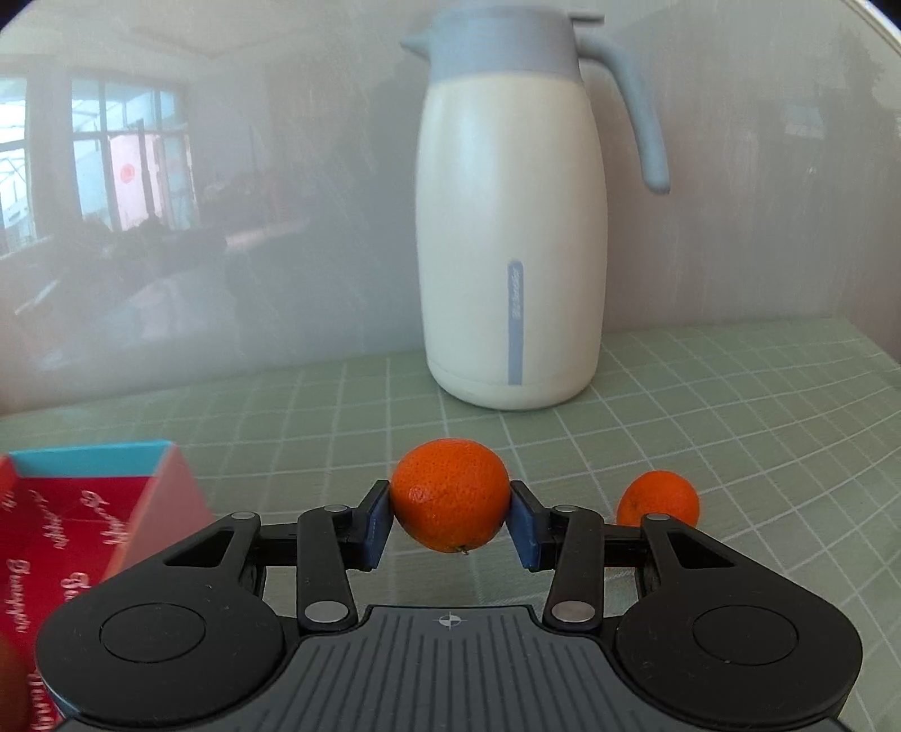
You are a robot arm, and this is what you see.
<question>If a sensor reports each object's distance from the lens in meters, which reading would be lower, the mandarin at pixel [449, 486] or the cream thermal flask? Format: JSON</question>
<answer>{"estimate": "the mandarin"}</answer>
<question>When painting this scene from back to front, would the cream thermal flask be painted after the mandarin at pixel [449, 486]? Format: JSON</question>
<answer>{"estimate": "no"}</answer>
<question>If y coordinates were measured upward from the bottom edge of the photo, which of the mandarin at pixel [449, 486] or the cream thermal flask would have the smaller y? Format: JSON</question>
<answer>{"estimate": "the mandarin"}</answer>
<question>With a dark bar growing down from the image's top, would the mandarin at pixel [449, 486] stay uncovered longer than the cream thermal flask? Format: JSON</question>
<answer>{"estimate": "yes"}</answer>
